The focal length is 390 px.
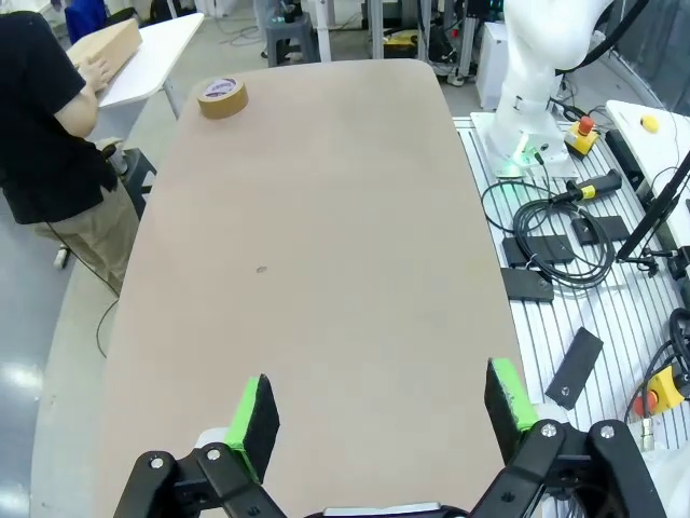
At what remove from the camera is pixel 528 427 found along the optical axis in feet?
0.290

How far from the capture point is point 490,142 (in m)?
0.896

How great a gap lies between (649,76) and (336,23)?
283.5 centimetres

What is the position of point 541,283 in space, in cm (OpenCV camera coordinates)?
(38.2, 3.9, 68.1)

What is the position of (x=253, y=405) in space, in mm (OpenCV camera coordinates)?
(-27, 44, 113)

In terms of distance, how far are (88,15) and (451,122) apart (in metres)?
3.682

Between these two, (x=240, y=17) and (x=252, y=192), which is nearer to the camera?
(x=252, y=192)

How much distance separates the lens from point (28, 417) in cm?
128.9

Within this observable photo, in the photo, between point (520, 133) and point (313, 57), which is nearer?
point (520, 133)

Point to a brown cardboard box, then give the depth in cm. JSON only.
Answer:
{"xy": [102, 49], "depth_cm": 93.0}

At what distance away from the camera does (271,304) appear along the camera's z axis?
1.793 ft

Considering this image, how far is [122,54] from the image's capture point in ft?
3.392

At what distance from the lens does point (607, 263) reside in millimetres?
668

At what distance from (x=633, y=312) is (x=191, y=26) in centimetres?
159.0

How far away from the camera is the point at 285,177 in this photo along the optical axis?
2.223 ft

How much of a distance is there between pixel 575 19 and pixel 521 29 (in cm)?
14.0

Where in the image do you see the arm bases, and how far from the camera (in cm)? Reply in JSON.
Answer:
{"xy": [561, 239], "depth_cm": 73.2}

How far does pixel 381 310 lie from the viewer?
0.533 meters

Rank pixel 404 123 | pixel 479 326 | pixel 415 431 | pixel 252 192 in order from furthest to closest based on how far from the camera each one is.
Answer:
pixel 404 123
pixel 252 192
pixel 479 326
pixel 415 431
